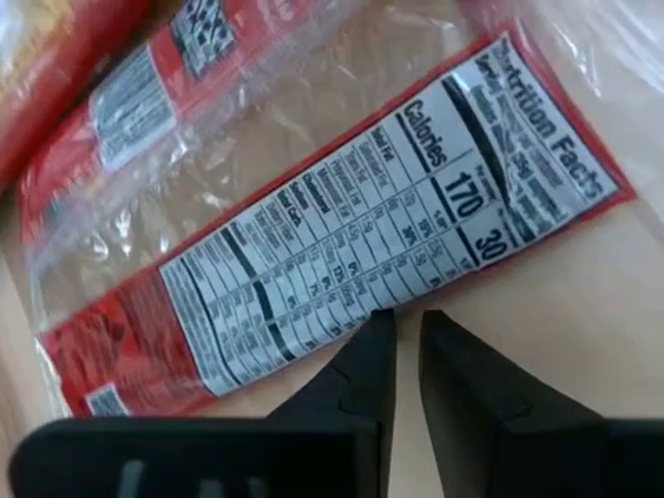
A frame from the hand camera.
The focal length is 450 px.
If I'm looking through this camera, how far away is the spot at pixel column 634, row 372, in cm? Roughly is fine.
8 cm

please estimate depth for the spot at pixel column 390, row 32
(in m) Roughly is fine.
0.10 m

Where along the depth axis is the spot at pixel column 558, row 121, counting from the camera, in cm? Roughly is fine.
9 cm

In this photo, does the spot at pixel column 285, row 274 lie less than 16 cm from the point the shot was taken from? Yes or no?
yes

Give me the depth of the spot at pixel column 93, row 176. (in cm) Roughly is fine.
13 cm

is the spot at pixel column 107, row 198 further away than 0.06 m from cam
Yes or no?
yes

